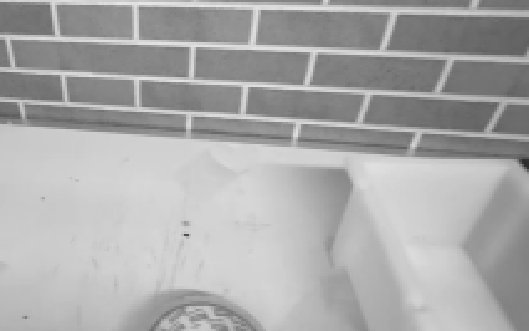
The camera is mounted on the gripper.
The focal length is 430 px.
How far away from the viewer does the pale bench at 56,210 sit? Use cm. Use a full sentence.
From where the picture was taken, the pale bench at 56,210 is about 37.7 centimeters away.
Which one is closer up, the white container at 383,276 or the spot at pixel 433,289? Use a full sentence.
From the camera's viewpoint, the closer of the white container at 383,276 and the spot at pixel 433,289 is the white container at 383,276.
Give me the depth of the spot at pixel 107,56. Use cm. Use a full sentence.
From the viewpoint of this photo, the spot at pixel 107,56 is 43.4 centimeters away.
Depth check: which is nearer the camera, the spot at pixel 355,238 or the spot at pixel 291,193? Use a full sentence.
Between the spot at pixel 355,238 and the spot at pixel 291,193, the one that comes first in depth is the spot at pixel 355,238.
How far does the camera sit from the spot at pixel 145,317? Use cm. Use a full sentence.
In camera coordinates, the spot at pixel 145,317 has a depth of 31.6 centimeters.
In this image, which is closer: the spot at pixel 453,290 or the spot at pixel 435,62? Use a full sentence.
Between the spot at pixel 453,290 and the spot at pixel 435,62, the one more in the foreground is the spot at pixel 453,290.
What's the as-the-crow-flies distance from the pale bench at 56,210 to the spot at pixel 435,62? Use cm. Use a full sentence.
Going straight from the pale bench at 56,210 to the spot at pixel 435,62 covers 38.7 centimeters.
